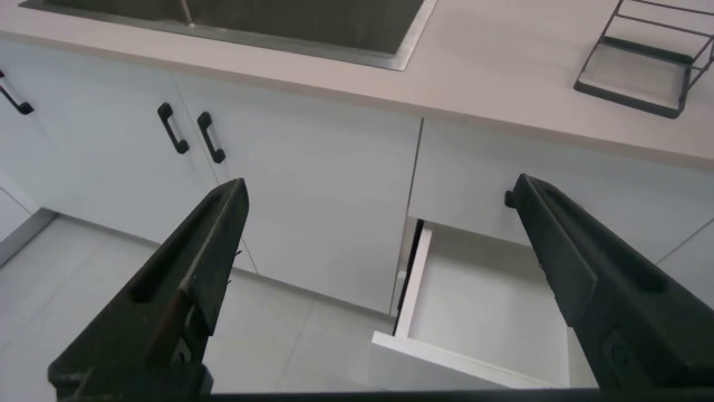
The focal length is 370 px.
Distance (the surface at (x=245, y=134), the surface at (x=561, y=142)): 46.8 centimetres
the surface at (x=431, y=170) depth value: 54.8 centimetres
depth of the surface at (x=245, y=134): 61.2 centimetres
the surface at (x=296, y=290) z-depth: 112.9 centimetres
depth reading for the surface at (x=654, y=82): 49.3 centimetres
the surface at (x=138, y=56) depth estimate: 53.2 centimetres
